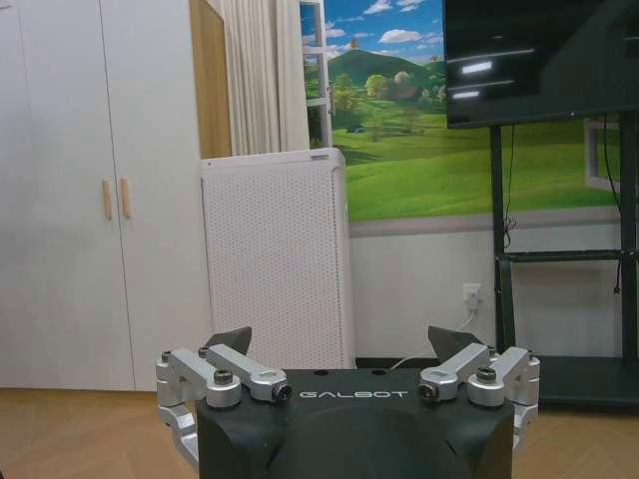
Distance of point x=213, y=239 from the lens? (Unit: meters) approximately 1.588 meters
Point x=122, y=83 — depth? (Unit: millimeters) approximately 1650 millimeters
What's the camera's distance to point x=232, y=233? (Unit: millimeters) approximately 1571 millimeters
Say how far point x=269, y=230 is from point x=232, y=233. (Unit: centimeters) approximately 15.4 centimeters
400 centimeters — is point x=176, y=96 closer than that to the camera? yes
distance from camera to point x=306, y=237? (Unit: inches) approximately 59.9 inches
